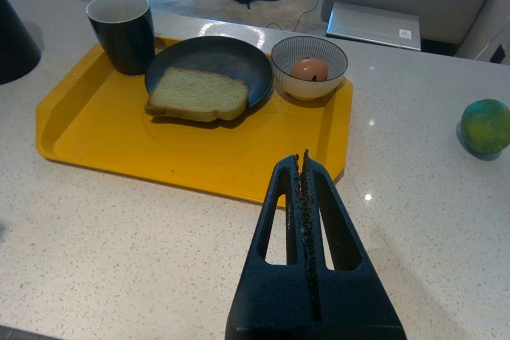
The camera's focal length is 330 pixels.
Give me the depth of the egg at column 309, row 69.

499 millimeters

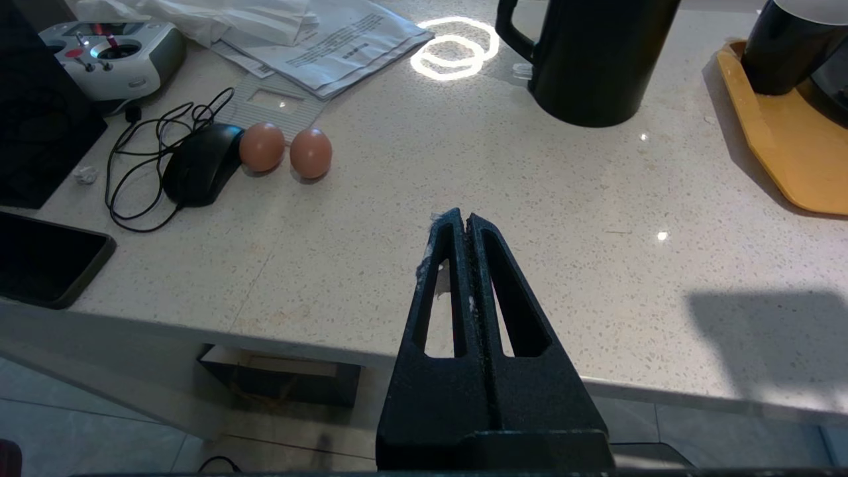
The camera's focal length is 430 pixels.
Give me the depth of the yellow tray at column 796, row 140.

491 millimeters

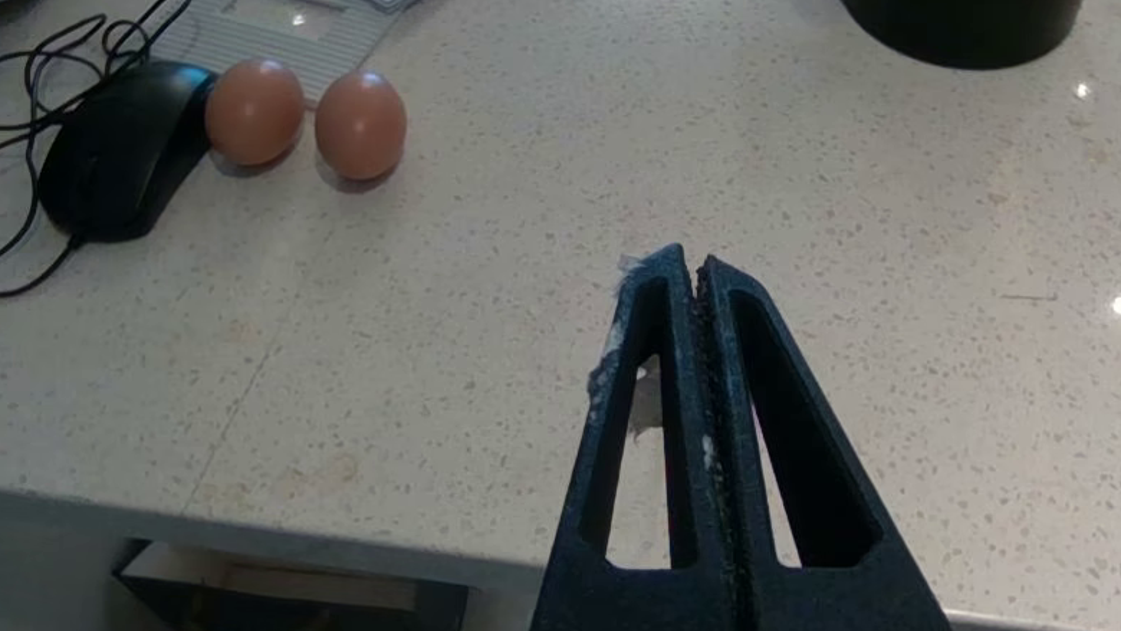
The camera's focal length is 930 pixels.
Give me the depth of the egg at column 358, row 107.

449 millimeters

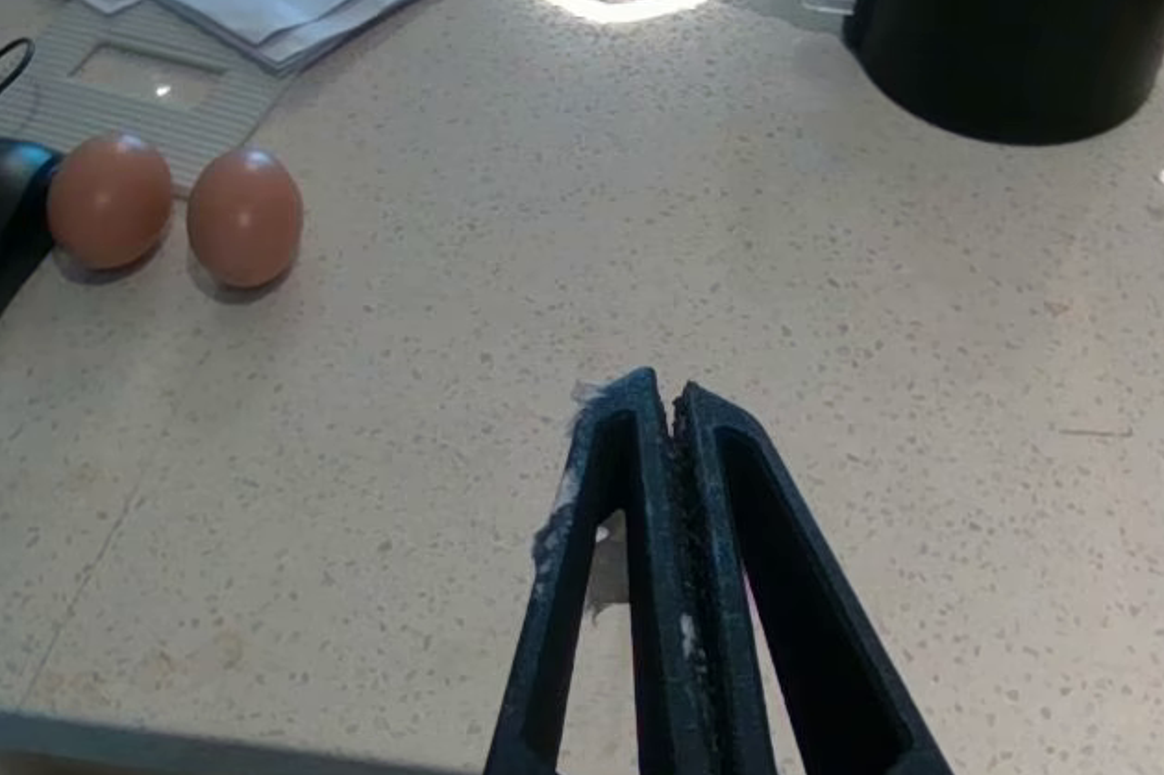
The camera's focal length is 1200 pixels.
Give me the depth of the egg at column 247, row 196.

455 millimeters

